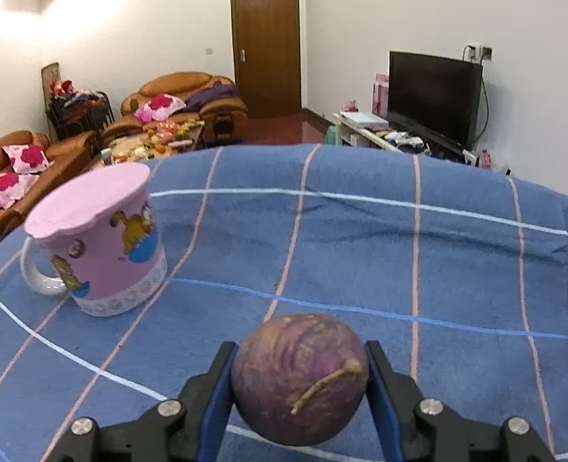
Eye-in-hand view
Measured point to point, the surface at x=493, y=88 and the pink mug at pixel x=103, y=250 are 165 centimetres apart.
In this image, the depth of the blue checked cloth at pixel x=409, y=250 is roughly 21 centimetres.
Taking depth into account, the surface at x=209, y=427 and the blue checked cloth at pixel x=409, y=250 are 19 centimetres apart.
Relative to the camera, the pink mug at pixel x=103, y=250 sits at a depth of 17 centimetres.
